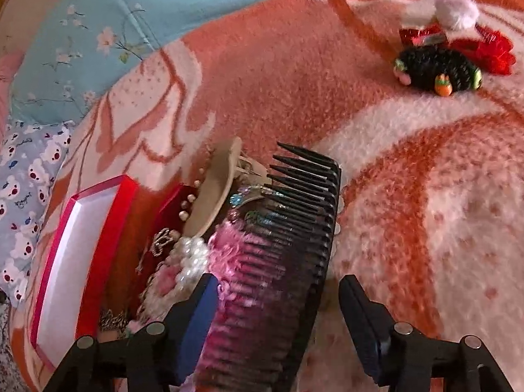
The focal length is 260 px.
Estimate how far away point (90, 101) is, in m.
0.483
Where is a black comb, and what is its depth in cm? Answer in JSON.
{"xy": [256, 342], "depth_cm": 10.4}
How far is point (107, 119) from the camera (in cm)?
45.5
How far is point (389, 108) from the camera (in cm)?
15.9
